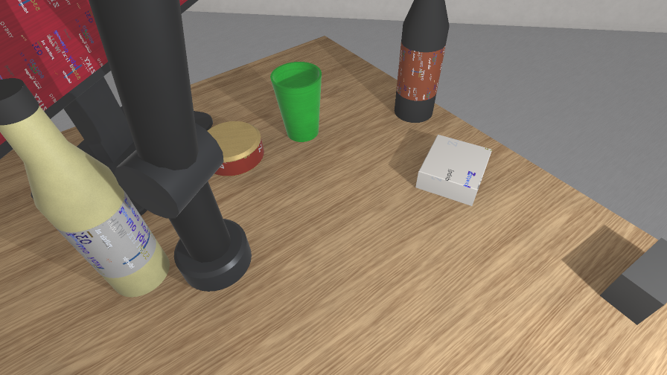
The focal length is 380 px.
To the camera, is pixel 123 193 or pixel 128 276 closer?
pixel 123 193

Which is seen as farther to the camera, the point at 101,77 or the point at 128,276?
the point at 101,77

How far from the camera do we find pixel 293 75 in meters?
0.54

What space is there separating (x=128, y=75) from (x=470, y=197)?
377 mm

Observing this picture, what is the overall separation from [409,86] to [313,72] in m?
0.14

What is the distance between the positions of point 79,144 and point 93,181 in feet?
1.04

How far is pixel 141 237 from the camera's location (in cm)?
36.2

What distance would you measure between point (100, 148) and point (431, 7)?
46.8cm

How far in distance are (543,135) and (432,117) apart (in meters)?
1.67

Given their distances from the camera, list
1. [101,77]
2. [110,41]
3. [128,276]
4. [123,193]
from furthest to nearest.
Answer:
[101,77] > [128,276] > [123,193] > [110,41]

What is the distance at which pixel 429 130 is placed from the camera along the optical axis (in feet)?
1.85

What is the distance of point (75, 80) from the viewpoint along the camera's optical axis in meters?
0.44

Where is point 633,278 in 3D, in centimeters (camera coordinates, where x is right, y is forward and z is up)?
(27.4, 34.5, -8.3)

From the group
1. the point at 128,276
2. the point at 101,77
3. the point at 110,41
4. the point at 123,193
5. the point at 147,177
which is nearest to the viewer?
the point at 110,41

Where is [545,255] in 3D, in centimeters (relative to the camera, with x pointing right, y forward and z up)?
(23.2, 41.3, -7.5)

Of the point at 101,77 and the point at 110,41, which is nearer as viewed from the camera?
the point at 110,41

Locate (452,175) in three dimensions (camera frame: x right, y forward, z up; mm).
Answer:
(145, 459, 15)

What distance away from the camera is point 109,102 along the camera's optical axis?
0.50 meters

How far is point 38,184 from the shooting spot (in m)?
0.28

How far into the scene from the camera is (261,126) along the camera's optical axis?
58.6cm

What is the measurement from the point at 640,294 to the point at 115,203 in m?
0.47

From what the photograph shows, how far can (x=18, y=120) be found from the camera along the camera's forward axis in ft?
0.82

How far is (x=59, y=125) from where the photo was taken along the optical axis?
216.7 centimetres
